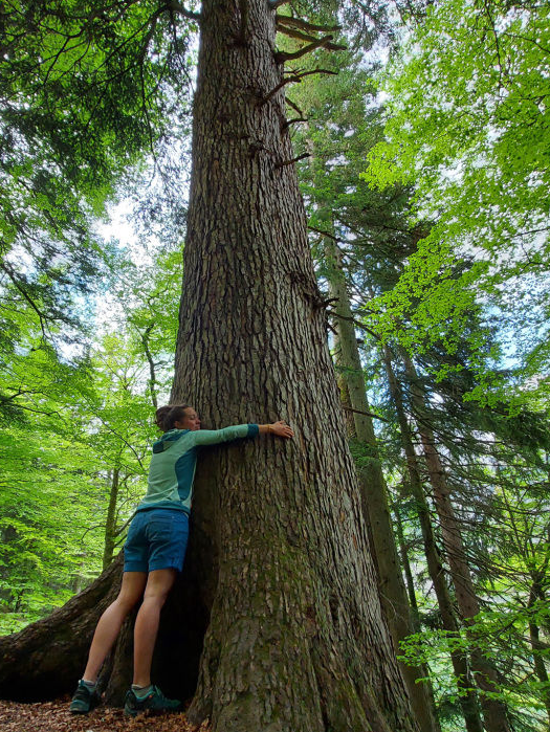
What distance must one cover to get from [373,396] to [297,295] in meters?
6.82

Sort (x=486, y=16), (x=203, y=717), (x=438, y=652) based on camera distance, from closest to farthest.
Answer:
(x=203, y=717) → (x=486, y=16) → (x=438, y=652)

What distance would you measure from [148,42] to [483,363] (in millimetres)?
6650

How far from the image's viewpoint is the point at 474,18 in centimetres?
559

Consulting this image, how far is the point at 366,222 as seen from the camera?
8552mm

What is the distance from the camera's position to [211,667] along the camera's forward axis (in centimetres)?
204

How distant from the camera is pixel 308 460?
2561 millimetres

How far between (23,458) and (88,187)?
511 cm

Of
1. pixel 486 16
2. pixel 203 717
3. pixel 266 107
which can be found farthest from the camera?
pixel 486 16

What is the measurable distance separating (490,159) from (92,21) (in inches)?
189

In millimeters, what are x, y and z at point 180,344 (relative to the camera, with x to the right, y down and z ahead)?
(-700, -148, 3160)

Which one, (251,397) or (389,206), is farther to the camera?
(389,206)

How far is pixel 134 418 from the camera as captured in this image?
7.79m

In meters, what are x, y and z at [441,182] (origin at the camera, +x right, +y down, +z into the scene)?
(2.24, -2.48, 6.37)

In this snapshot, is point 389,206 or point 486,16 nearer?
point 486,16

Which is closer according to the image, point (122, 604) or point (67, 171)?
point (122, 604)

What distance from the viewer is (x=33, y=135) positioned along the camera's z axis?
5243 mm

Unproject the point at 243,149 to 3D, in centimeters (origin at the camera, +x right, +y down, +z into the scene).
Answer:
(-28, -175, 366)

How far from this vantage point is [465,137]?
6.06m

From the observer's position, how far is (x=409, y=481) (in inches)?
308

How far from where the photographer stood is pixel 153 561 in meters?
2.40

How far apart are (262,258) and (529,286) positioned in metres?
4.48

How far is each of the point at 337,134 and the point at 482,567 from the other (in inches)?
367
